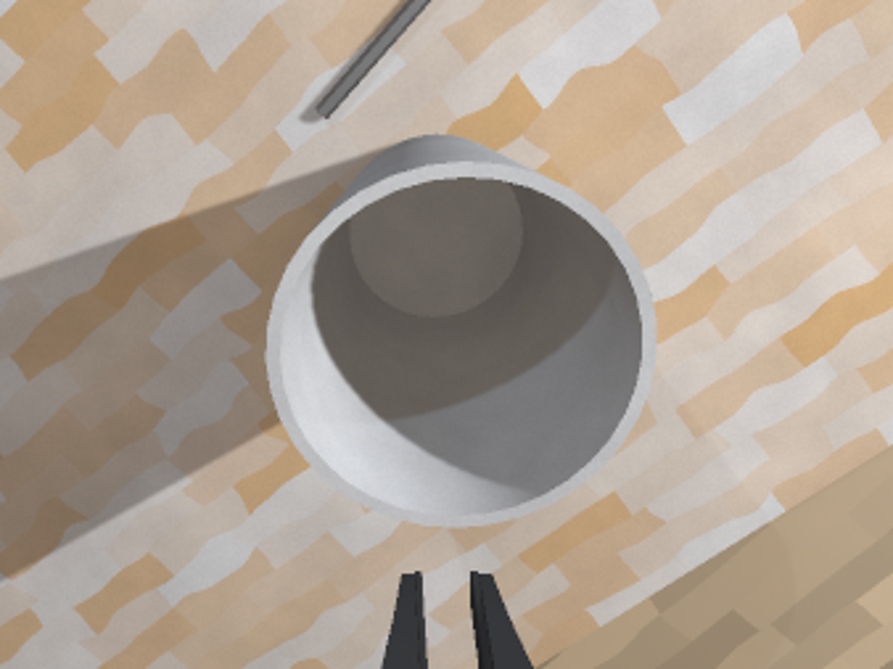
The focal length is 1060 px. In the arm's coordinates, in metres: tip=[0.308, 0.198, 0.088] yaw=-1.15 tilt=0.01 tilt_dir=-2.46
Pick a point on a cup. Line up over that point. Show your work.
Cup: pixel (461, 337)
Where the gripper would land: (416, 301)
Error right in the picture ≈ 0.013 m
Error up in the picture ≈ -0.006 m
Picture right, in the arm's axes = (cos(yaw), sin(yaw)) = (cos(-1.15), sin(-1.15)) = (0.408, -0.913)
Picture up, in the arm's axes = (-sin(yaw), cos(yaw)) = (0.913, 0.408)
Move = error right × picture right + error up × picture up = 0.013 × (0.408, -0.913) + (-0.006) × (0.913, 0.408) = (0.000, -0.014) m
Target = tip + move = (0.308, 0.198) + (0.000, -0.014) = (0.308, 0.184) m
Distance to move = √(0.000² + (-0.014)²) = 0.014 m
Already lined up (within 0.02 m)? 0.014 < 0.02, so yes
